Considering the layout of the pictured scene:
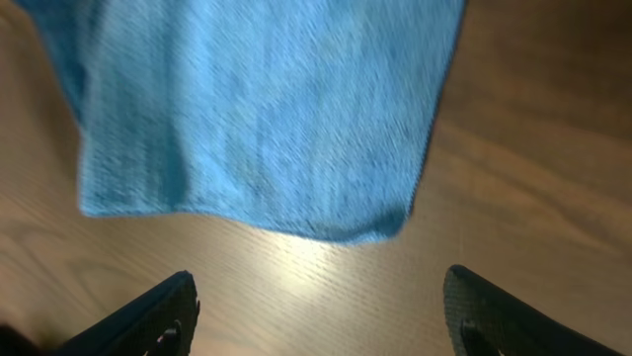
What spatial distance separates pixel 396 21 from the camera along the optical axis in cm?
16.2

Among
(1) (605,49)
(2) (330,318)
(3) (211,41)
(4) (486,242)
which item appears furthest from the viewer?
(2) (330,318)

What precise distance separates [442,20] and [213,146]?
15.6cm

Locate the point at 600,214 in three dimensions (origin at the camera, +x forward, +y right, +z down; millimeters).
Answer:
(154, 139, 18)

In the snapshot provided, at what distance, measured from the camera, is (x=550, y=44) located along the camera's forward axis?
0.14 meters

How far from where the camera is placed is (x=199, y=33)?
0.20 m

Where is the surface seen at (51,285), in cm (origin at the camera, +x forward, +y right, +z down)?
(34.8, -28.7, 11.9)

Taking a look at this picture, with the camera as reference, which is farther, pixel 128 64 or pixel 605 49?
pixel 128 64

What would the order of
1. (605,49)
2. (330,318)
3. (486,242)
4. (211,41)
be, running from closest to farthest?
(605,49) < (486,242) < (211,41) < (330,318)

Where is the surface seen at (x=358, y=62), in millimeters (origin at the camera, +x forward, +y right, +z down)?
(174, 25, -62)

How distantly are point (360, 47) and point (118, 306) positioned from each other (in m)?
0.33

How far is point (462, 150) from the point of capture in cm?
16.8

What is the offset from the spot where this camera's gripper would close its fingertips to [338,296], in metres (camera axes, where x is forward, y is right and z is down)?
(0.125, 0.017, 0.047)

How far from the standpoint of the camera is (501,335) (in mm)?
67

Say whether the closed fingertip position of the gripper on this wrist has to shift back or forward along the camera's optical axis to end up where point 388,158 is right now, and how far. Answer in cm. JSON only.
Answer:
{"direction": "forward", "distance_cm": 8.6}

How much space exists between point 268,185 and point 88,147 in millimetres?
125

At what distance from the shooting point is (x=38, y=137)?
11.36 inches

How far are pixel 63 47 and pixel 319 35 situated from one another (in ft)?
0.65

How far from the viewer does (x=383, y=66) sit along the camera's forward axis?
0.559 ft

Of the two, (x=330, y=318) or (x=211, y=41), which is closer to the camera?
(x=211, y=41)

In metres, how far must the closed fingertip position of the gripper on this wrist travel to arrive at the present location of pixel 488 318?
0.05

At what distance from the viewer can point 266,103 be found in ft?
0.66

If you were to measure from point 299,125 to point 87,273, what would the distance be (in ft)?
0.92

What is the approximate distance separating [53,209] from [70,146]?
0.257ft

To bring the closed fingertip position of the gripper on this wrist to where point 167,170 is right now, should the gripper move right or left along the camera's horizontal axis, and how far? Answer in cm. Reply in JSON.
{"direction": "left", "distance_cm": 10.1}

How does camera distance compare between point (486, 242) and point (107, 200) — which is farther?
point (107, 200)

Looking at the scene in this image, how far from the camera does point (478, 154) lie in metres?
0.17
